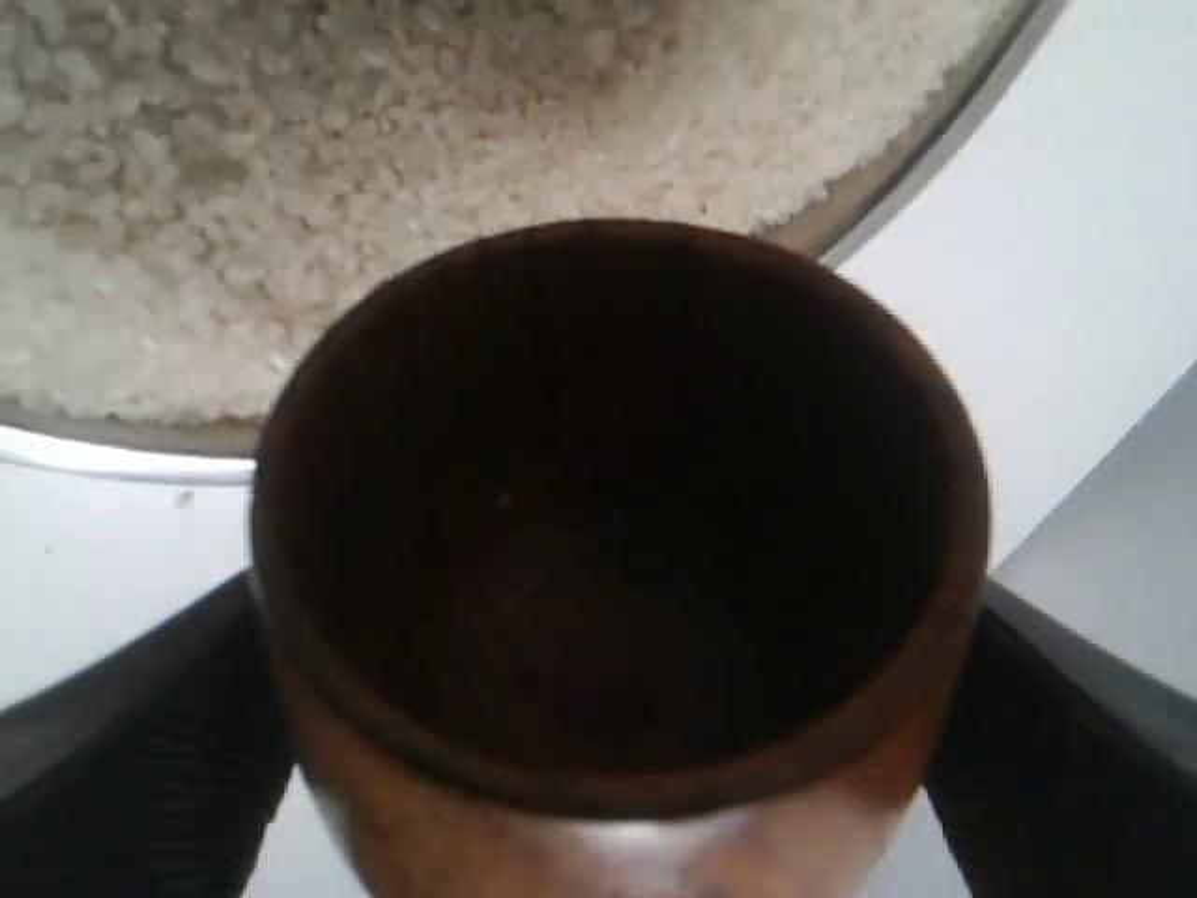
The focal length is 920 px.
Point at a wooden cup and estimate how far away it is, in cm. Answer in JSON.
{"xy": [618, 470], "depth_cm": 13.0}
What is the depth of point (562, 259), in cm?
10.9
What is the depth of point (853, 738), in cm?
7.3
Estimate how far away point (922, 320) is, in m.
0.28
